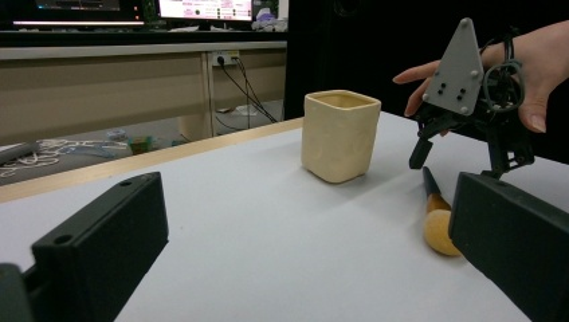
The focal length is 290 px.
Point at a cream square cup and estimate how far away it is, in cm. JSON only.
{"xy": [340, 120], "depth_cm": 36.6}
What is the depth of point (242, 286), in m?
0.255
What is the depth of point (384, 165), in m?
0.471
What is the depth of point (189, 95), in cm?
165.0
